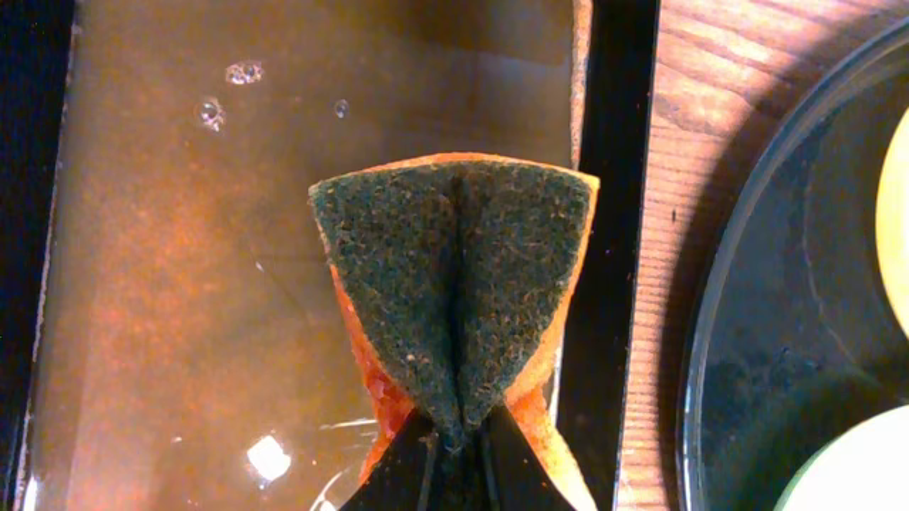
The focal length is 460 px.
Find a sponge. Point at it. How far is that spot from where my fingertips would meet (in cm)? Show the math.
Where the fingertips would meet: at (453, 420), depth: about 9.5 cm
Sponge: at (456, 227), depth: about 9.3 cm
Ahead = object depth - fingertip depth = 9.3 - 9.5 = -0.2 cm
Right of the fingertips: about 0.1 cm
Down from the fingertips: about -4.0 cm
Total distance = sqrt(ahead^2 + right^2 + down^2) = sqrt((-0.2)^2 + 0.1^2 + (-4.0)^2) = 4.0 cm
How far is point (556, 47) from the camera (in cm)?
17.1
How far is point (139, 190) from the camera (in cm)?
14.8
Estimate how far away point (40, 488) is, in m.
0.142
